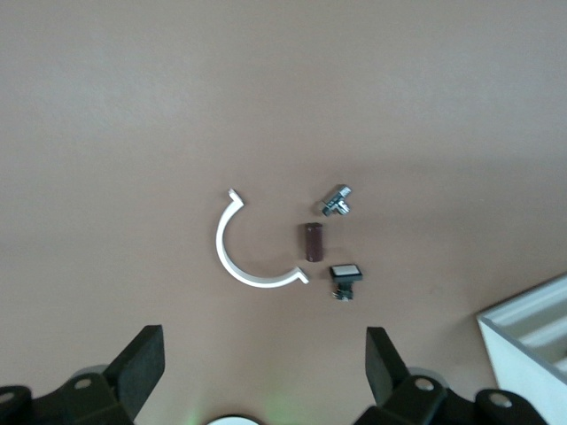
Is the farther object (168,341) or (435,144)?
(168,341)

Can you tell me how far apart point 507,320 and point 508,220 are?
0.192 m

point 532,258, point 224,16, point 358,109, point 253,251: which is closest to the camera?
point 224,16

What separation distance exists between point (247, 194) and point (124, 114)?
0.712ft

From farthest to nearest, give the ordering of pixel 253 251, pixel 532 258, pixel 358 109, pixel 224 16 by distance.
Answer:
pixel 532 258 → pixel 253 251 → pixel 358 109 → pixel 224 16

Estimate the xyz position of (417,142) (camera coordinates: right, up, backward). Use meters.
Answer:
(0.217, 0.121, -0.564)

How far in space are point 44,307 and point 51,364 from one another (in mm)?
110

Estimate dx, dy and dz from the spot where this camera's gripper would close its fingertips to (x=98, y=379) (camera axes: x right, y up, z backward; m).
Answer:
(-0.052, 0.008, 0.052)

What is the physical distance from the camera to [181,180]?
53.8cm

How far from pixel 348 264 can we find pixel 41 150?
0.518 metres

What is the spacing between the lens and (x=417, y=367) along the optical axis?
0.680 meters

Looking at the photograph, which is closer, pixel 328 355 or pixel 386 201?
pixel 386 201

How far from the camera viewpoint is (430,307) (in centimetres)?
64.8

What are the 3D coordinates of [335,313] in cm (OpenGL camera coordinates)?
(9.0, -17.9, -62.9)

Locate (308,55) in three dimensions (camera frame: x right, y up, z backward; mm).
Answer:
(34, 241, -511)

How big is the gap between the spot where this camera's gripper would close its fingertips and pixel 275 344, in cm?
50.0

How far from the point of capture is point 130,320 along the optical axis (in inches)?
23.23

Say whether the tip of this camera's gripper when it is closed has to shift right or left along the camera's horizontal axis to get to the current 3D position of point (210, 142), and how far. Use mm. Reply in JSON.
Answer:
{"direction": "left", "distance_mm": 107}

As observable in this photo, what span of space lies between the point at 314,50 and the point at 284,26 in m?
0.056

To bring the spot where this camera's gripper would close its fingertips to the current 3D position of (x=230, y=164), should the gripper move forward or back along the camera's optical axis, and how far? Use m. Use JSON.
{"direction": "forward", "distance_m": 0.376}

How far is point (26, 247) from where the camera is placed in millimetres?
539

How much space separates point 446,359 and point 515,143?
1.405 ft

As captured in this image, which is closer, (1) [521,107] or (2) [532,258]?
(1) [521,107]

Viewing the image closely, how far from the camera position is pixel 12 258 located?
1.776 feet

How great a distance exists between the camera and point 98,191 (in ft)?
1.736

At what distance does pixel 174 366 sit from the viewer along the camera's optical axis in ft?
2.039

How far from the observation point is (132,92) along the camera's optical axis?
49.8 centimetres
